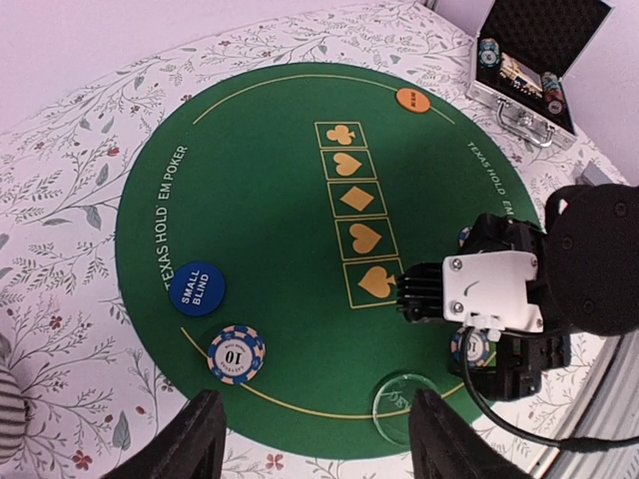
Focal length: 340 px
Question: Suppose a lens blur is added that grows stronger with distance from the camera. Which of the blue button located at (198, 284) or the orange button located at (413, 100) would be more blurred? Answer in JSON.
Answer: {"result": "the orange button"}

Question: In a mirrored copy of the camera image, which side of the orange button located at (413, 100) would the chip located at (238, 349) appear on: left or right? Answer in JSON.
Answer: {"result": "right"}

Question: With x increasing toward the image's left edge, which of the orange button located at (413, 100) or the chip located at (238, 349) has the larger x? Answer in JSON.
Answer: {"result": "the chip"}

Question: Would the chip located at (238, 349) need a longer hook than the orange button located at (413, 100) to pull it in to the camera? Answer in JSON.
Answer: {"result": "no"}

